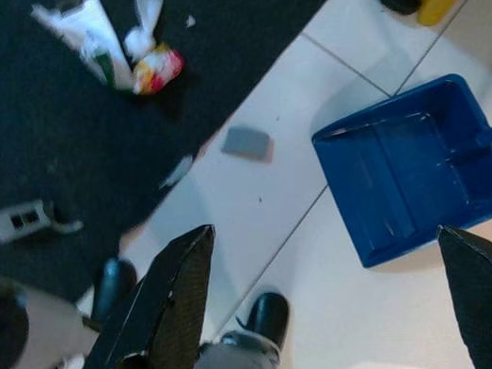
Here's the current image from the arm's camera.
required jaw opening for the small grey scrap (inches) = 2
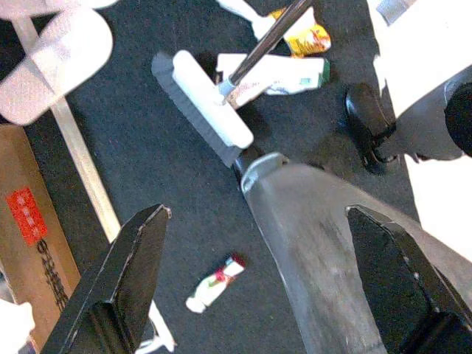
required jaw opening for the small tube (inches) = 2
